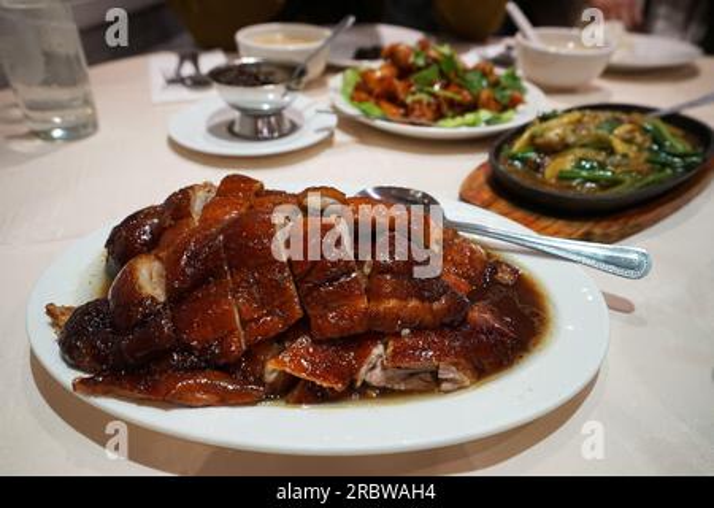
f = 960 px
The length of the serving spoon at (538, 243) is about twenty-one centimetres.
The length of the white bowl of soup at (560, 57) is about ten centimetres.
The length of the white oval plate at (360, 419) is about thirty-three centimetres.
